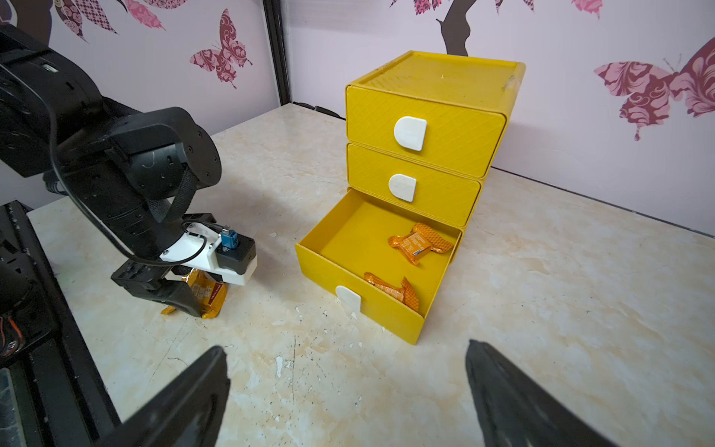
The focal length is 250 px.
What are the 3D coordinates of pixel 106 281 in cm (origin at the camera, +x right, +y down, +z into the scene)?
(-36.8, 9.4, 38.0)

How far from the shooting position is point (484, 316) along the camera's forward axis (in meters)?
0.34

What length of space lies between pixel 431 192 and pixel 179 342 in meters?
0.37

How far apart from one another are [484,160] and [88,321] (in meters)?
0.54

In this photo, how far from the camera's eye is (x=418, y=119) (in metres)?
0.29

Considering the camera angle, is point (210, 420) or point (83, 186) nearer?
point (210, 420)

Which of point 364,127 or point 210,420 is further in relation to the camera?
point 364,127

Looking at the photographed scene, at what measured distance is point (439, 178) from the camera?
0.32 meters

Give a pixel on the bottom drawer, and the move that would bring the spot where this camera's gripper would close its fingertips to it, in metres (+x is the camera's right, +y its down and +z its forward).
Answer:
(384, 306), offset (0.042, 0.051, 0.205)

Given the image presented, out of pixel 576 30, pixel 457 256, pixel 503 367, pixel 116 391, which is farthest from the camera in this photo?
pixel 576 30

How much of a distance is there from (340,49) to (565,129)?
0.60 metres

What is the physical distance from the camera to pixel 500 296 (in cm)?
35.7

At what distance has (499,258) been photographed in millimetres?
403

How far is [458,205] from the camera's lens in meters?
0.33

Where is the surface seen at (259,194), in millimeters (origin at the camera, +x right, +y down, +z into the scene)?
(-187, -42, 525)

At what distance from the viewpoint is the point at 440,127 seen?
284mm

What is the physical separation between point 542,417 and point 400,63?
43.0 centimetres

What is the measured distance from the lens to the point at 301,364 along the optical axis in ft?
0.98
